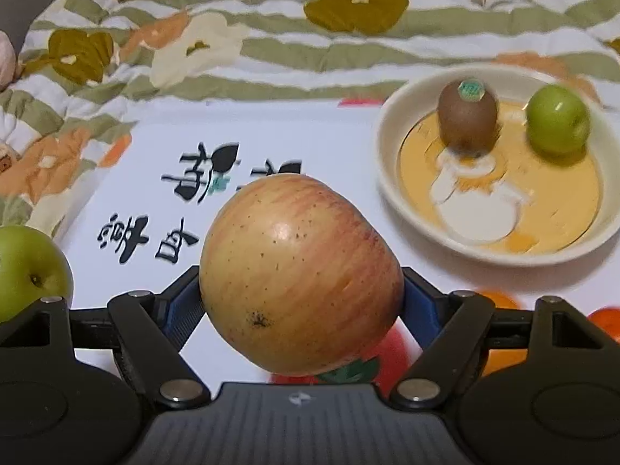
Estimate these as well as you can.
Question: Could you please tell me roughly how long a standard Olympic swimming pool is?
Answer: A standard Olympic swimming pool is 50 metres long.

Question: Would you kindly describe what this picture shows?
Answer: A black gripper is at a large red-yellow fruit above a white surface with dark printed characters, with other fruit nearby, some of it in a pale dish, and a patterned cloth behind.

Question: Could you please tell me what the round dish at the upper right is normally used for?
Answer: It is normally used for holding or serving food.

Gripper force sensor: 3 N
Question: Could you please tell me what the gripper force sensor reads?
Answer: The gripper force sensor reads 3 N.

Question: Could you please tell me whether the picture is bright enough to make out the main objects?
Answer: Yes, the lighting is good enough to make out the main objects clearly.

Question: Give your best guess for how wide the large red-yellow apple near (300, 272) is.
Answer: 5.9 cm

